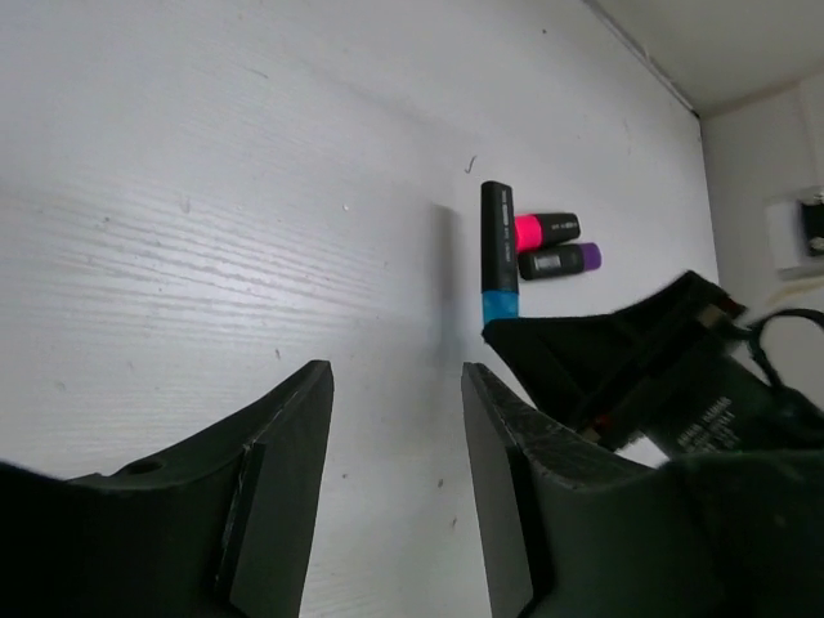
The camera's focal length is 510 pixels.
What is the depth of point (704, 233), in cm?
70.8
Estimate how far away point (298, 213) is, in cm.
26.7
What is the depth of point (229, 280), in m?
0.236
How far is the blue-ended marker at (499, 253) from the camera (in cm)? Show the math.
Physical size ≈ 2.2 cm
Opposite edges: (482, 253), (516, 253)
Size in the image = 516 − 482 = 34 px
Depth = focal length × physical size ÷ size in the image = 510 × 2.2 ÷ 34 = 33.0 cm
